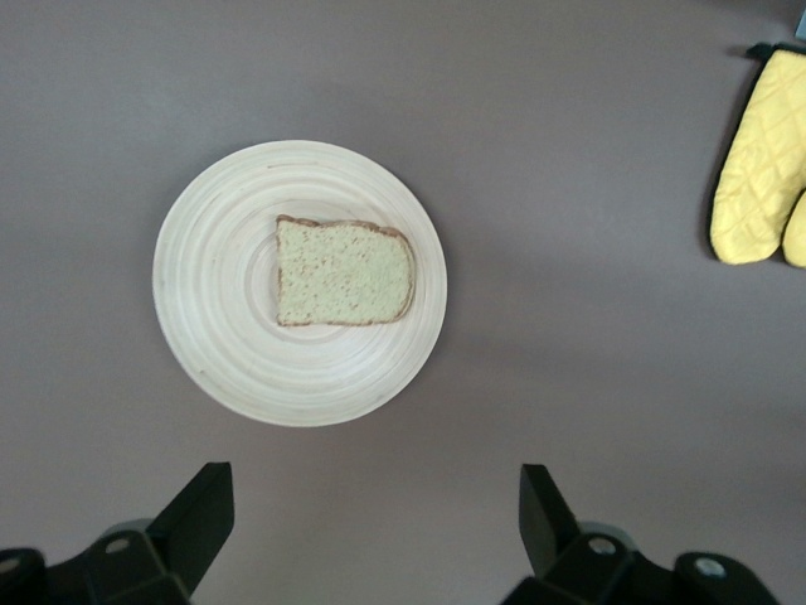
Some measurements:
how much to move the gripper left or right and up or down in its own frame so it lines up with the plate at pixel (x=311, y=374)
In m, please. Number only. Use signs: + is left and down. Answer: 0.099, 0.048
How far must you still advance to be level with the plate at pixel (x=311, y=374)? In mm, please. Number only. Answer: 387
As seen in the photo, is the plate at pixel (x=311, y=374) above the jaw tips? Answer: yes
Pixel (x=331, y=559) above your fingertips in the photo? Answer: no
